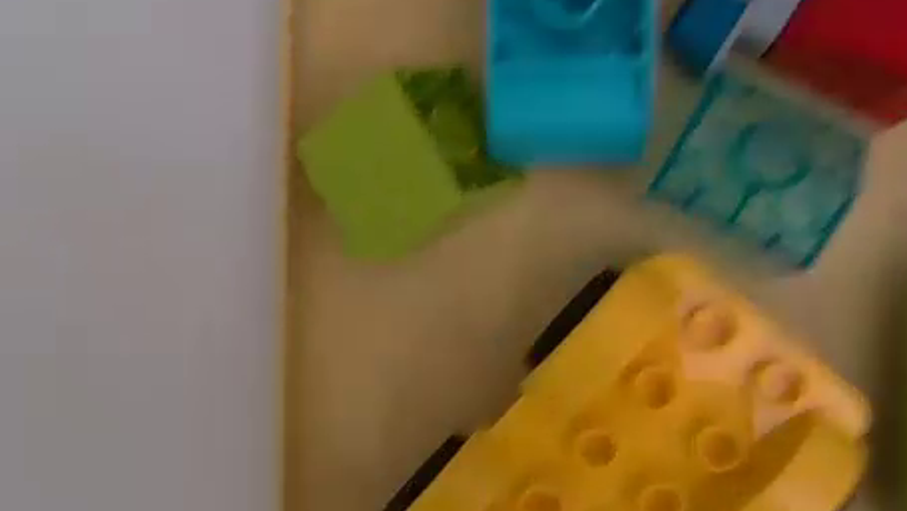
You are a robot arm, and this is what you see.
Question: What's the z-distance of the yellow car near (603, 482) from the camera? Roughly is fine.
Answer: 6 inches

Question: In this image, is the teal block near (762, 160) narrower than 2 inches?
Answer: yes

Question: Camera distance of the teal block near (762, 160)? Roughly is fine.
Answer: 6 inches

